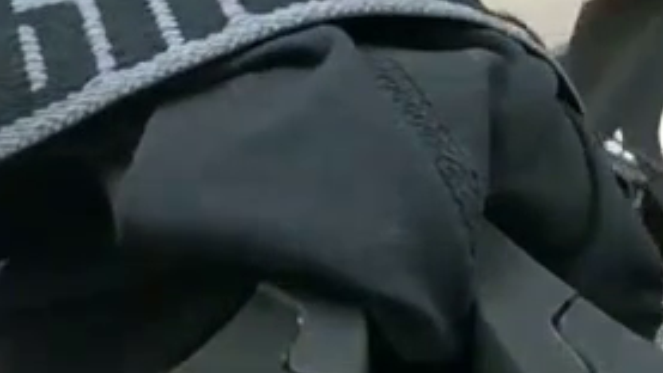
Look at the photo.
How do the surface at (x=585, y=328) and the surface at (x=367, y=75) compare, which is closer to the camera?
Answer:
It's the surface at (x=585, y=328).
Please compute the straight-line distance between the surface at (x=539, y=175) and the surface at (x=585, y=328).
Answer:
My estimate is 43 mm.
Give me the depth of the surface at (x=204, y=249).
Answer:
Depth: 85 mm.
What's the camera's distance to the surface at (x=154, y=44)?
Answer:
The camera is 95 mm from the surface at (x=154, y=44).
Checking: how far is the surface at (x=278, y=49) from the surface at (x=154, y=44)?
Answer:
Around 15 mm, point to point.
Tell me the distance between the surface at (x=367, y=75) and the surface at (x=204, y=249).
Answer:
29 mm
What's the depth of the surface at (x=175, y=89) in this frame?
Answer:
93 mm or so.
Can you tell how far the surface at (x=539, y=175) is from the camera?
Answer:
110 mm or so.
